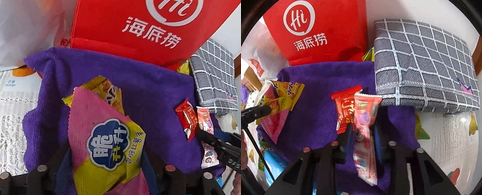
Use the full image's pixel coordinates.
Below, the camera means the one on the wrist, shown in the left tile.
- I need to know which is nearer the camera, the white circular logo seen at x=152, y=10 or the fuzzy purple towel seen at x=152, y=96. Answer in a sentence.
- The white circular logo sits closer.
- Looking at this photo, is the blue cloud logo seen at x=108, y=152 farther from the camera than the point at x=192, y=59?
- no
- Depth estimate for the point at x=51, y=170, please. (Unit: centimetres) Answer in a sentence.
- That's 6 cm.
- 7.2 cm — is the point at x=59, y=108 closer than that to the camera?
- no
